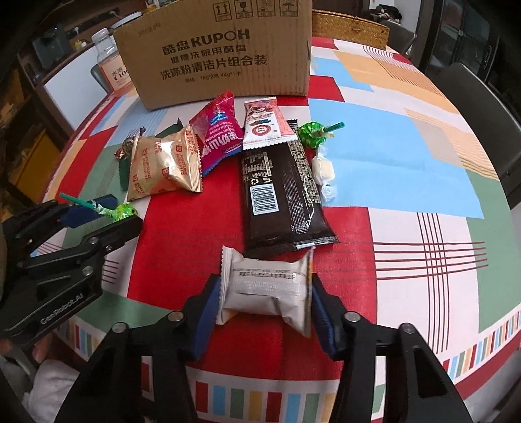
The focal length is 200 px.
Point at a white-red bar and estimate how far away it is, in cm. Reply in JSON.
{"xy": [264, 122], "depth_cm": 14.9}
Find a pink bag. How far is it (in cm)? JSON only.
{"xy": [220, 133], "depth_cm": 14.9}
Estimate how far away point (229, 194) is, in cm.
15.9
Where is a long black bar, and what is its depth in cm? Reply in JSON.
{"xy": [282, 189], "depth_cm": 13.9}
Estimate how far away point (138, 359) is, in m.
0.058
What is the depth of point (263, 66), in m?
0.174
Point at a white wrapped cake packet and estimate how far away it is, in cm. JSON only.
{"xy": [265, 288], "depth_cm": 10.1}
